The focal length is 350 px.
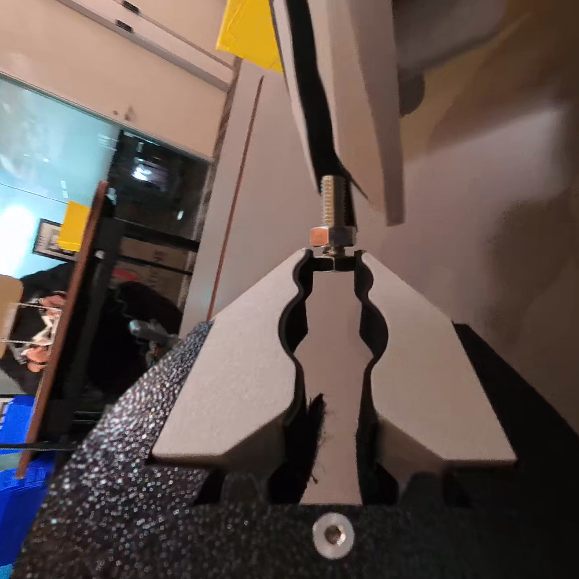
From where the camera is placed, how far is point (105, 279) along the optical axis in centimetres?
163.4

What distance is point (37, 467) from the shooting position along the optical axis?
164.8 centimetres

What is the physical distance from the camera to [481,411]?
0.222ft

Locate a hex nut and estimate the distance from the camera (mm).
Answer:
(330, 236), 133 mm

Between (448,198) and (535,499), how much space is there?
167mm

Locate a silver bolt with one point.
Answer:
(335,205)

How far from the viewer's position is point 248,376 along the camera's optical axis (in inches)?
3.17

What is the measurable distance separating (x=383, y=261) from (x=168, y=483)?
0.190m

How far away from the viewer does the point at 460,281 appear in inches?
6.68

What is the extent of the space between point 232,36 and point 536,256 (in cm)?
33.6

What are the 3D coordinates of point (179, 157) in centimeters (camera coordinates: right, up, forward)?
(-120.1, 148.3, 415.7)

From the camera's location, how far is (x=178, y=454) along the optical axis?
0.217ft

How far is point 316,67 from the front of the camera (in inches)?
5.63

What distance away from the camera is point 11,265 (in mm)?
3359

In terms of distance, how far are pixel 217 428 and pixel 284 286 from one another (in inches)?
1.97

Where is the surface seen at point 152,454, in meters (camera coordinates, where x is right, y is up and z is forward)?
(-0.024, -0.030, 0.067)
